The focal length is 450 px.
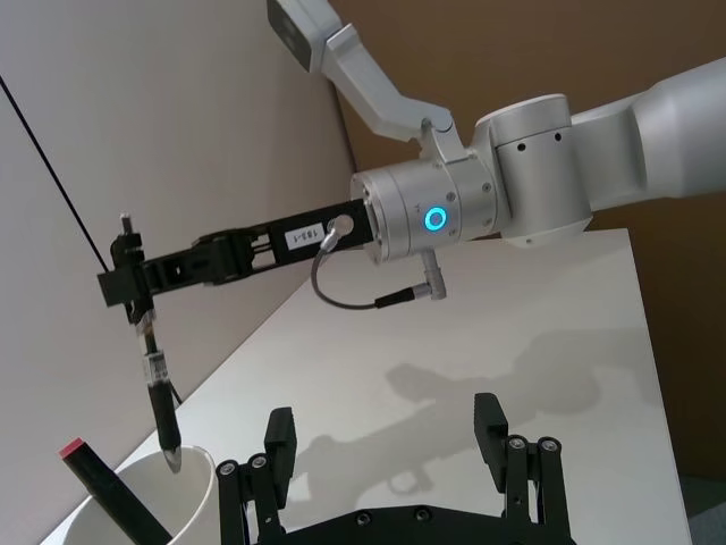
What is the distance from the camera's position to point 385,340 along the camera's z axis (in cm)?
57.6

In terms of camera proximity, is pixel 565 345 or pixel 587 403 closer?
pixel 587 403

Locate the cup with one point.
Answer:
(194, 500)

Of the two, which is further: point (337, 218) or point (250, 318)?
point (250, 318)

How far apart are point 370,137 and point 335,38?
0.60 m

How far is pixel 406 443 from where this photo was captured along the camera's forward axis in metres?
0.41

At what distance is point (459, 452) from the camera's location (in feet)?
1.29

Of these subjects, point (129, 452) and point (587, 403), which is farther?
point (129, 452)

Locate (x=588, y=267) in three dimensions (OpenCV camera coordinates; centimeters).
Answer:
(33.0, 0.3, 65.8)

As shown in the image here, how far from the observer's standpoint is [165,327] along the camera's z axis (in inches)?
20.91

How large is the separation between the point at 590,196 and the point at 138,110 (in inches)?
18.85

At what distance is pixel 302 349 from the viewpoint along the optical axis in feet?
1.94

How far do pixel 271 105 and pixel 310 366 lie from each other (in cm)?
42.6

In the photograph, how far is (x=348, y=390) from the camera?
497 millimetres

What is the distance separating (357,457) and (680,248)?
0.66 meters

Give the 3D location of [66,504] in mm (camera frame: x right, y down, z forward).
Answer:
(-286, 229, 424)

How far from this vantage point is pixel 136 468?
0.29 meters

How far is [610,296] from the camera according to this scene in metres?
0.57
